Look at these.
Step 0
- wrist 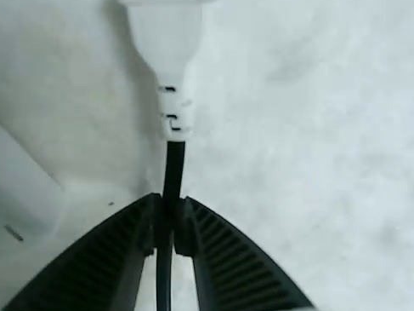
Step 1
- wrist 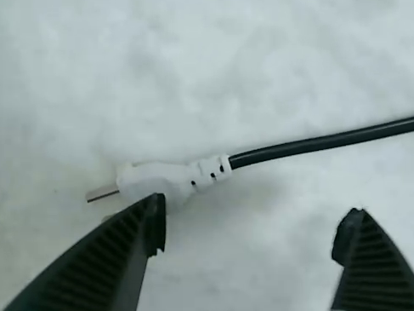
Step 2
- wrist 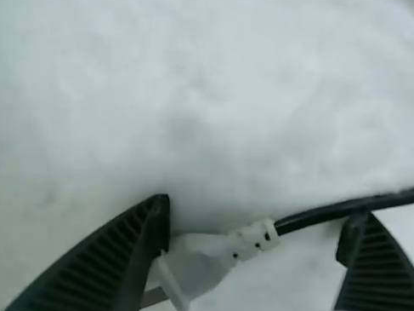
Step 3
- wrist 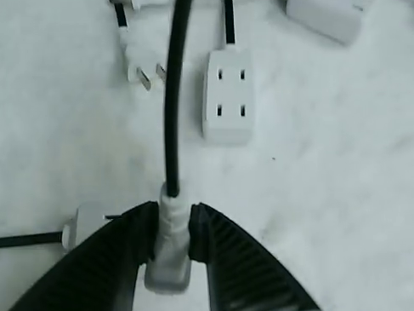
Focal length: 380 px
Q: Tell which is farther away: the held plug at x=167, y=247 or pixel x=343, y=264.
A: pixel x=343, y=264
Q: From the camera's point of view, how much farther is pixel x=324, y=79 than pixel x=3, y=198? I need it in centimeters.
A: roughly 3.1 cm
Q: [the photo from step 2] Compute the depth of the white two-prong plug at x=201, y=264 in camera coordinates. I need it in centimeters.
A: roughly 13.3 cm
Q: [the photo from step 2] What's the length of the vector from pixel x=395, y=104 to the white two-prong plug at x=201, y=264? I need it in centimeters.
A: roughly 7.7 cm
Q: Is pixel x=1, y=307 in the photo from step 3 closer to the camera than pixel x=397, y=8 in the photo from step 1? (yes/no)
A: no
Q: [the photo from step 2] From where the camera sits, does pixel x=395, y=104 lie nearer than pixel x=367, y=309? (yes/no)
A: no
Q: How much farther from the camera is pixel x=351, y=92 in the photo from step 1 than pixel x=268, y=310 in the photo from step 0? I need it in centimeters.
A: 4.7 cm
